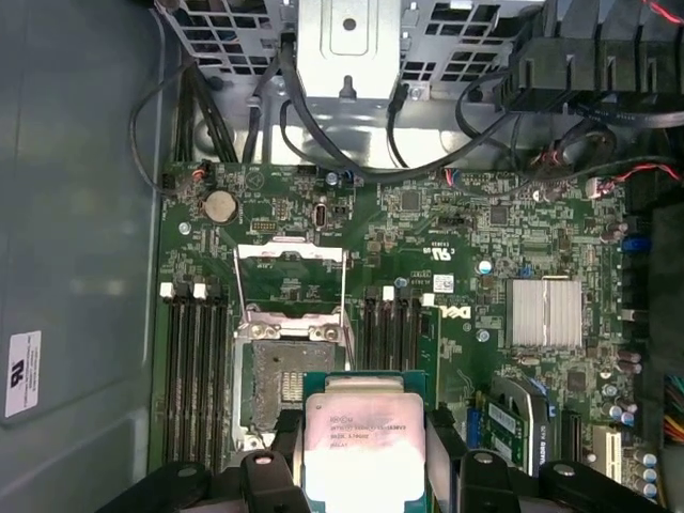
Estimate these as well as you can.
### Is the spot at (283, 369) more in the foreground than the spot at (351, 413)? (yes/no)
no

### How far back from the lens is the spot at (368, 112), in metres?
approximately 0.29 m

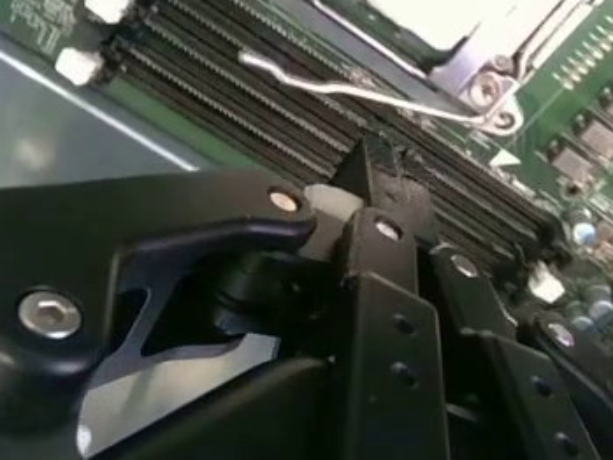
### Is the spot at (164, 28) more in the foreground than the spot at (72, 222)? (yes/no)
no

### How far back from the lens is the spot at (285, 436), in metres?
approximately 0.07 m

